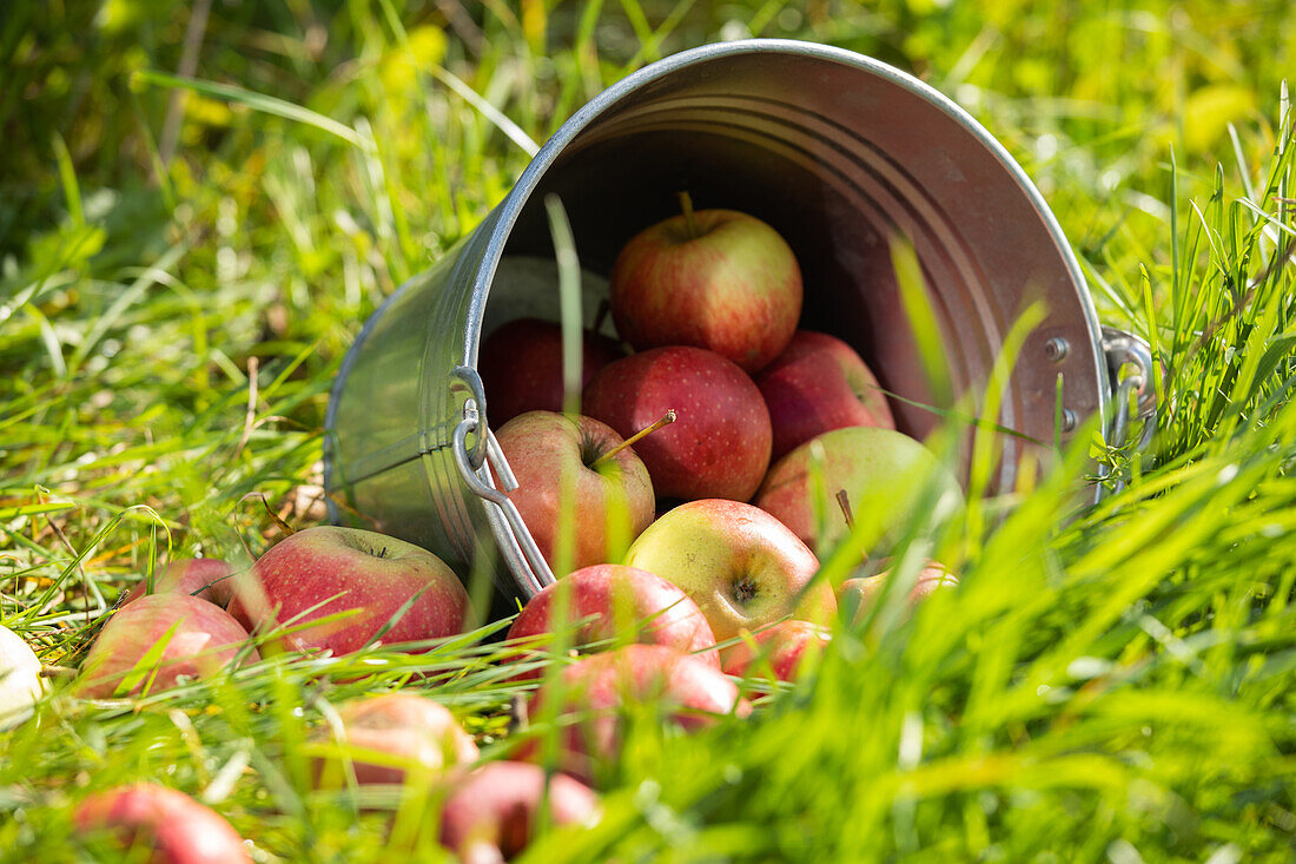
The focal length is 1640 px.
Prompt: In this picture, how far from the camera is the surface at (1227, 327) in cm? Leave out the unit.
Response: 59.0

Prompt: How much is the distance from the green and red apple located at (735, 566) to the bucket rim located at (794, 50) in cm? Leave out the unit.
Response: 18.7

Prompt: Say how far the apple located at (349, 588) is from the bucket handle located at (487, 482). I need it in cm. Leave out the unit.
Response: 5.9

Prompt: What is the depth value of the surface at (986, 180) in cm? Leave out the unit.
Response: 66.0

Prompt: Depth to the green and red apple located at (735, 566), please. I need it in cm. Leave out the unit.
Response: 58.6

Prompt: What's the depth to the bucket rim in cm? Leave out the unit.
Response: 59.0

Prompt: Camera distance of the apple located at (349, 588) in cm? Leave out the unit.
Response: 55.8

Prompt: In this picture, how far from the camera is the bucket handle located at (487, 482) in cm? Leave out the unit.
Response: 55.5

